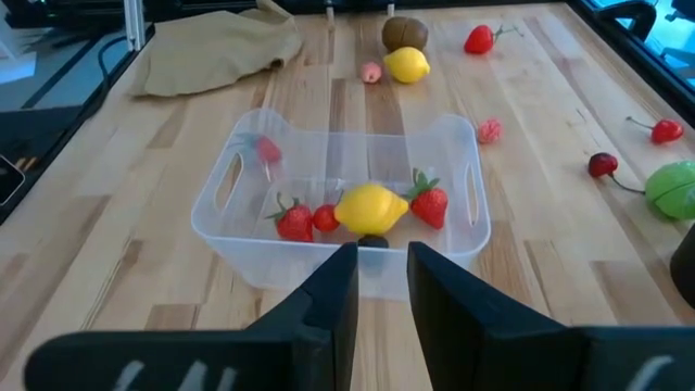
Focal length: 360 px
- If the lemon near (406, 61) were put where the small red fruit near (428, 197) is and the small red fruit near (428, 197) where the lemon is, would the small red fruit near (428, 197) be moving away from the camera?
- Yes.
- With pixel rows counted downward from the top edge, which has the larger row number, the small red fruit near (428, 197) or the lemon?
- The small red fruit.
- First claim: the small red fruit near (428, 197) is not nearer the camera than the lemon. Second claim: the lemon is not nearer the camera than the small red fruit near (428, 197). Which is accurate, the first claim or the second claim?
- The second claim.
